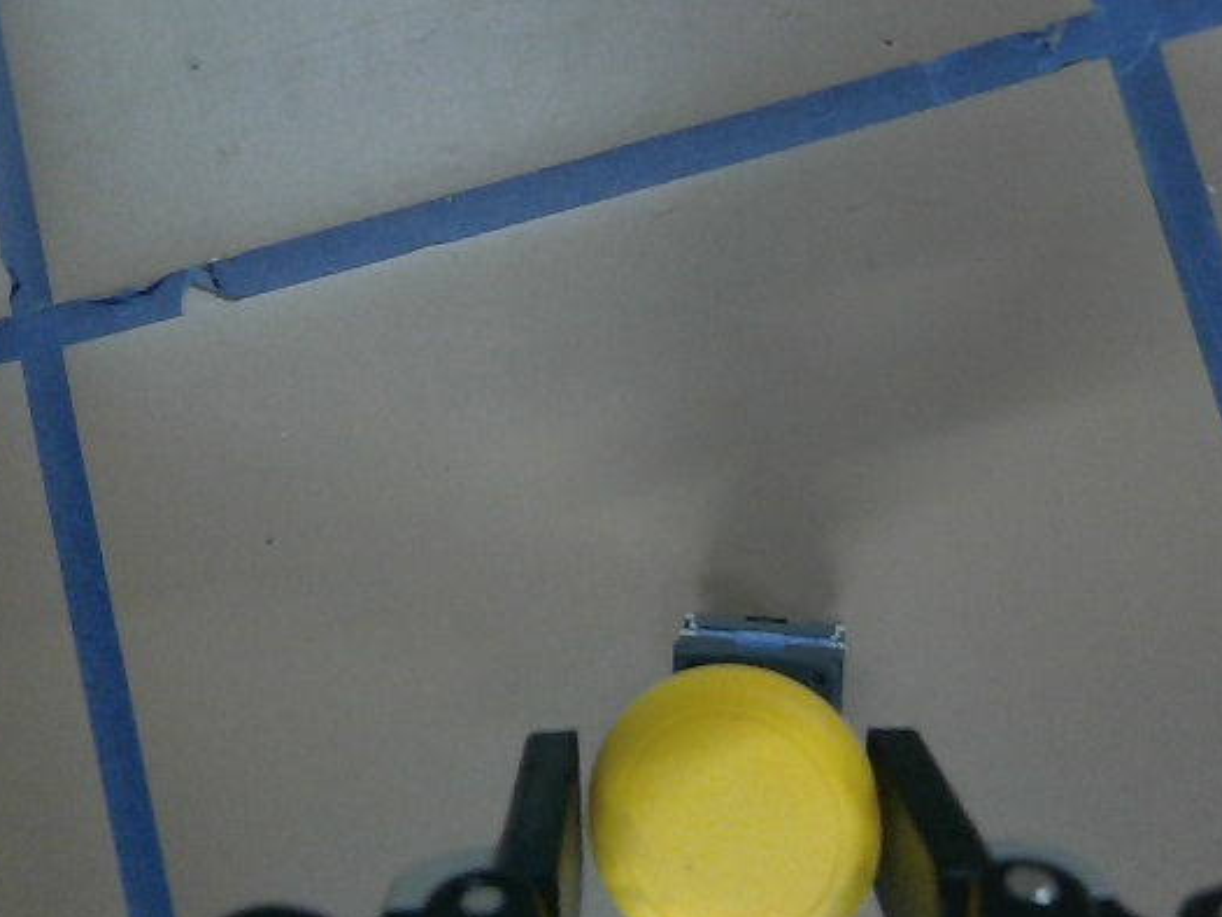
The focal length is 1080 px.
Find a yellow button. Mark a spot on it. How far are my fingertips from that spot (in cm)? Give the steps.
Where the fingertips would meet: at (719, 797), depth ≈ 16.0 cm
Yellow button: at (732, 797), depth ≈ 14.5 cm
Ahead = object depth − fingertip depth = 14.5 − 16.0 = -1.5 cm
Right of the fingertips ≈ 0.1 cm
Down from the fingertips ≈ -0.5 cm
Straight-line distance = √(ahead² + right² + down²) = √((-1.5)² + 0.1² + (-0.5)²) = 1.6 cm
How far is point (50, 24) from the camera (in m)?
0.251
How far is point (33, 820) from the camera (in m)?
0.236
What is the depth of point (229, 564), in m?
0.235
